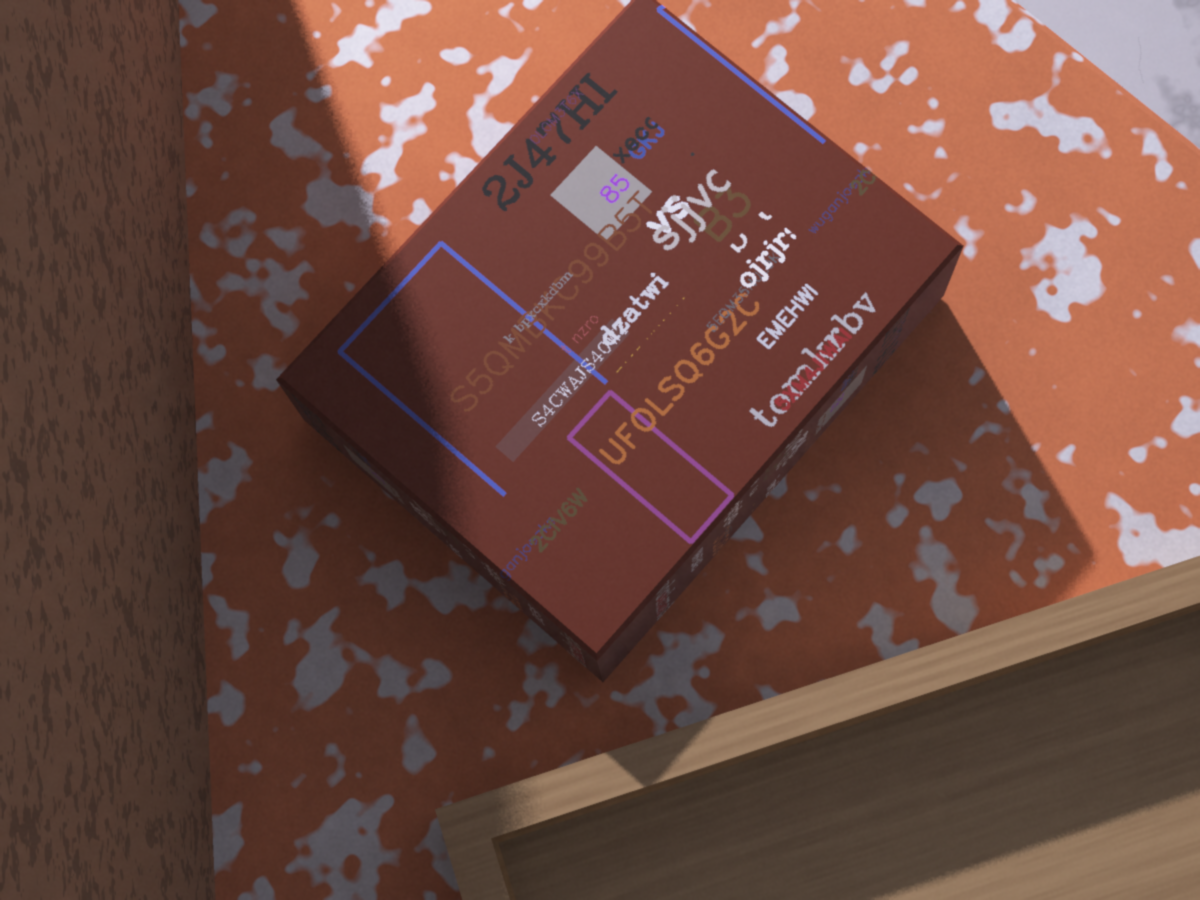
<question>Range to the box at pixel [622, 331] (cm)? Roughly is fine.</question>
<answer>34 cm</answer>
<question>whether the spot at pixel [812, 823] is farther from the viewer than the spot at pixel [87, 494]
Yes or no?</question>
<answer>Yes</answer>
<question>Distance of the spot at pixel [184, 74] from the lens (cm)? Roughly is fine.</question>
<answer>39 cm</answer>
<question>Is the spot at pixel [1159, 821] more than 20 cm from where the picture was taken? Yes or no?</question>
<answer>Yes</answer>
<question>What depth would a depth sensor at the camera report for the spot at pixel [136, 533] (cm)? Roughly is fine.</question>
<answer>32 cm</answer>
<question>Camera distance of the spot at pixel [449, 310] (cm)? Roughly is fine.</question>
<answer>34 cm</answer>
